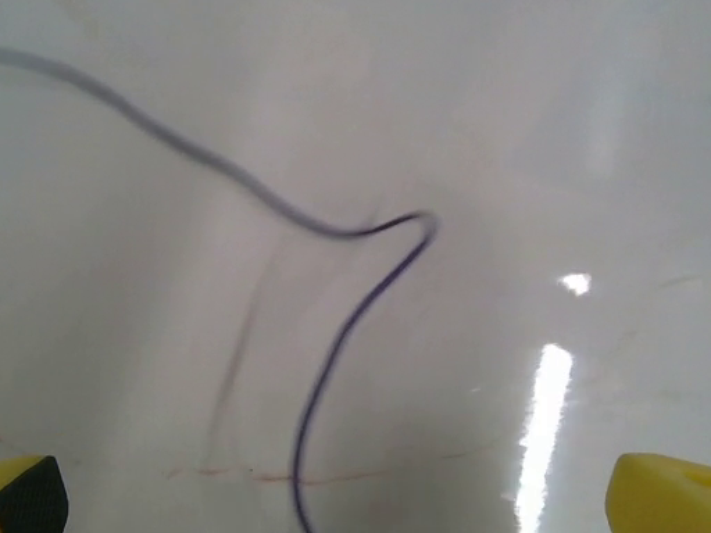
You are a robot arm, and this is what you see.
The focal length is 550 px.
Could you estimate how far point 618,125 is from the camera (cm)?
17.0cm.
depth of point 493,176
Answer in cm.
Somewhere near 16.2cm.
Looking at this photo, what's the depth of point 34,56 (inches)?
6.3in, roughly.
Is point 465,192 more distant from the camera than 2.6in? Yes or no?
yes
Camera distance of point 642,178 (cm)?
Its depth is about 16.6cm.
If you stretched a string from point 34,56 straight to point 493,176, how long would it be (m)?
roughly 0.143m
